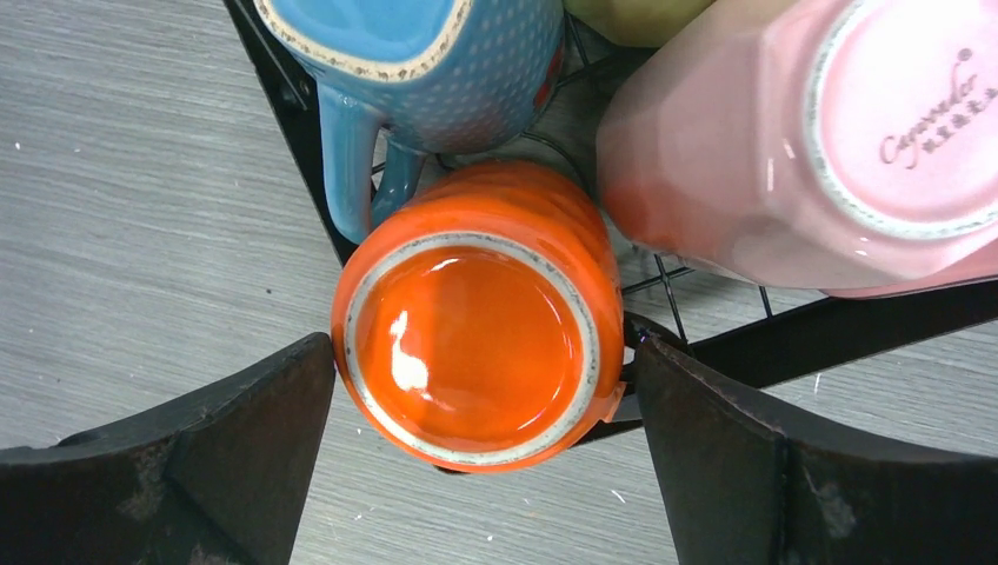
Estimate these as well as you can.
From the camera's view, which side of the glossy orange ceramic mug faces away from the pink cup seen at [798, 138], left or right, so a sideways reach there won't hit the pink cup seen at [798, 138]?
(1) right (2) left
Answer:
2
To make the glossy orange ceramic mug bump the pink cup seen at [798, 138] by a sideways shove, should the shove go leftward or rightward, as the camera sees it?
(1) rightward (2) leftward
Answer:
1
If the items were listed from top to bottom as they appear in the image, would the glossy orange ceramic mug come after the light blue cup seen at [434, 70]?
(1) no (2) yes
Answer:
2
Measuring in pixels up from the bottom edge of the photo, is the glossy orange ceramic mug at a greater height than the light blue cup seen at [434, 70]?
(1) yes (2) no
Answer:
2
